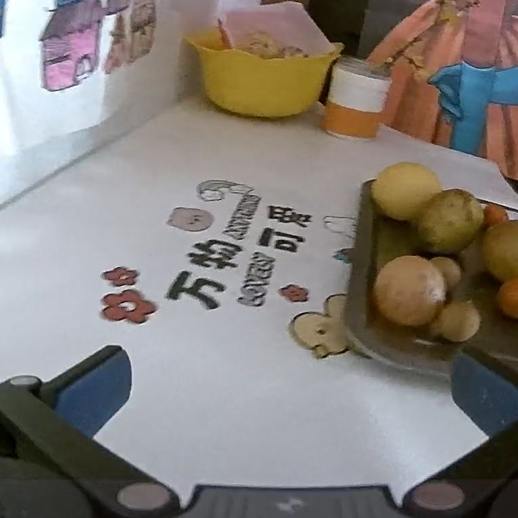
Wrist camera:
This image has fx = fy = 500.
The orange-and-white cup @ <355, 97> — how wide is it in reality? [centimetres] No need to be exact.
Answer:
roughly 8 centimetres
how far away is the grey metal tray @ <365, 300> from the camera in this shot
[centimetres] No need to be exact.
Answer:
Estimated at 30 centimetres.
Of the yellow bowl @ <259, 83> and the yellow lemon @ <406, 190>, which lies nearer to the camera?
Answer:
The yellow lemon is in front.
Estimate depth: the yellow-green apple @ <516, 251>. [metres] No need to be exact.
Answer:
Close to 0.36 metres.
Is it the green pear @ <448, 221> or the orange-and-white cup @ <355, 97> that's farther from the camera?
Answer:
It would be the orange-and-white cup.
